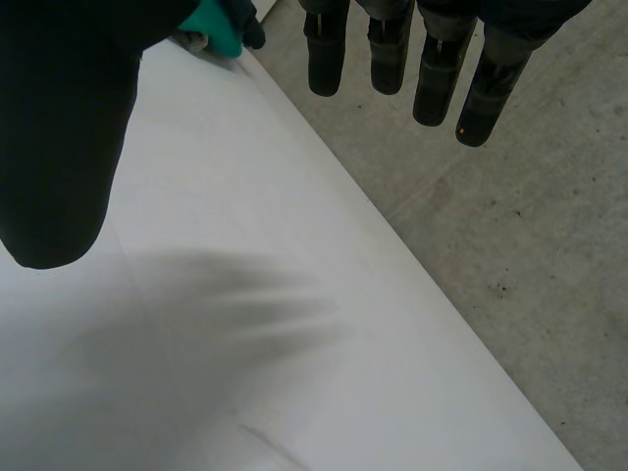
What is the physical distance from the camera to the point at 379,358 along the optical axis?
0.308 metres

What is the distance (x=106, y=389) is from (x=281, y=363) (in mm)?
100

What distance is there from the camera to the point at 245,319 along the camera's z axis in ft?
0.747

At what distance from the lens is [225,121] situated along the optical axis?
17.19 inches

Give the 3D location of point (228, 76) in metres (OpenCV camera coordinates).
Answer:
(-0.125, -0.237, 0.585)

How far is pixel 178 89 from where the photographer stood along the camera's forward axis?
15.75 inches

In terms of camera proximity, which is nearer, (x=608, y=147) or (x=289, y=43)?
(x=608, y=147)

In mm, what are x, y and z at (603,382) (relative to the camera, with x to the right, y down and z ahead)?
(394, 202, 515)

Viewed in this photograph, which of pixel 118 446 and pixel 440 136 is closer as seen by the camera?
pixel 118 446

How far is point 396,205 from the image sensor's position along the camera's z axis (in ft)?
2.286

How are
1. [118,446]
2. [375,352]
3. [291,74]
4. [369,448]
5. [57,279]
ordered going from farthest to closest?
[291,74]
[375,352]
[369,448]
[57,279]
[118,446]

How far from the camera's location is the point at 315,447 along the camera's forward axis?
19.7 cm

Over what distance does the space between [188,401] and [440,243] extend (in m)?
0.556

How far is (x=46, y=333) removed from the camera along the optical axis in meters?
0.143

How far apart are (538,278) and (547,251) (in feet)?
0.134

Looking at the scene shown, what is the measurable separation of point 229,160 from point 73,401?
265mm

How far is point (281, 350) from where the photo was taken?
23.1 centimetres

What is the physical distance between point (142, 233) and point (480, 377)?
42.9cm

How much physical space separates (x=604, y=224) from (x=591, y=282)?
0.270 feet

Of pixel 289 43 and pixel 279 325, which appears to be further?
pixel 289 43

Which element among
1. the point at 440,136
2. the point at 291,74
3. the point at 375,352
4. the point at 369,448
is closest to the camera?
the point at 369,448

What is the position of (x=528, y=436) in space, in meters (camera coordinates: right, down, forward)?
(0.253, 0.237, 0.445)

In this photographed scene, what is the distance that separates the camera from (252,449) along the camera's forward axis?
171 millimetres
